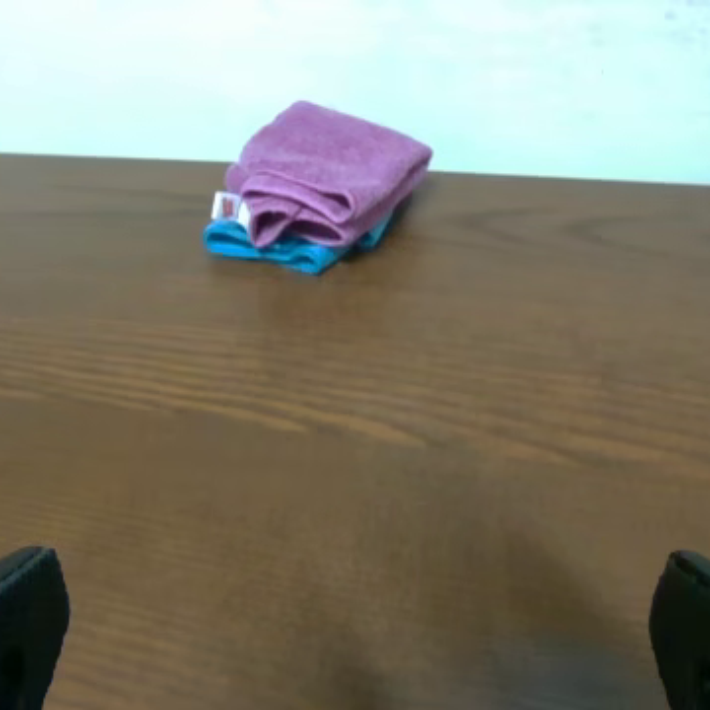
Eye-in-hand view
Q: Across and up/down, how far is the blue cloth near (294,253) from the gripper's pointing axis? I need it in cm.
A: It's 4.3 centimetres to the left and 6.5 centimetres down.
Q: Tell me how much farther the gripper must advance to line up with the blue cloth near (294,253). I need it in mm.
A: It's 378 millimetres.
